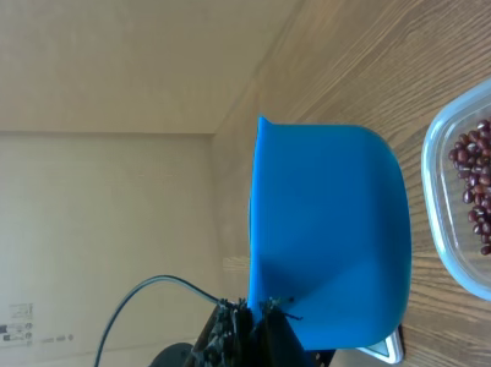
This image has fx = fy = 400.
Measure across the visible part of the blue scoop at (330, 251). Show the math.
Actual size: about 6.3 cm
Endpoints: (329, 349), (332, 126)
Apparent size = sqrt((332 - 329)^2 + (349 - 126)^2) = 223 px
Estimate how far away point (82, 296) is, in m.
1.072
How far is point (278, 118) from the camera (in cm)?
70.5
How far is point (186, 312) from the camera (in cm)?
116.8
